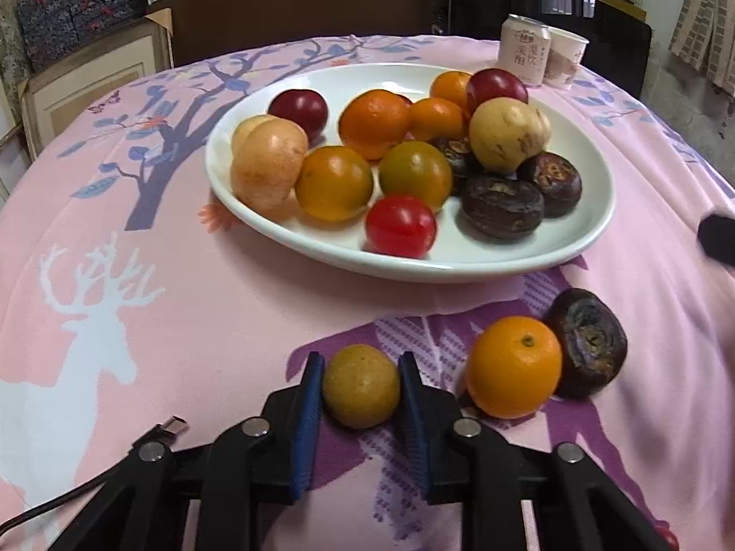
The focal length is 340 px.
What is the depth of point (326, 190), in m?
0.148
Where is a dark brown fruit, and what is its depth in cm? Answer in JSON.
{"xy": [589, 342], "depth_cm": 11.5}
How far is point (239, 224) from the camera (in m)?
0.183
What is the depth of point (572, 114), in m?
0.305
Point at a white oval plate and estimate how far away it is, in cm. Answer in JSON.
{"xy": [531, 260], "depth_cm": 11.6}
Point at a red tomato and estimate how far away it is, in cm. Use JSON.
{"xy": [399, 225], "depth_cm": 13.5}
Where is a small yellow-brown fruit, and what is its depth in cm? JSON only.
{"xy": [361, 385], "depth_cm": 10.5}
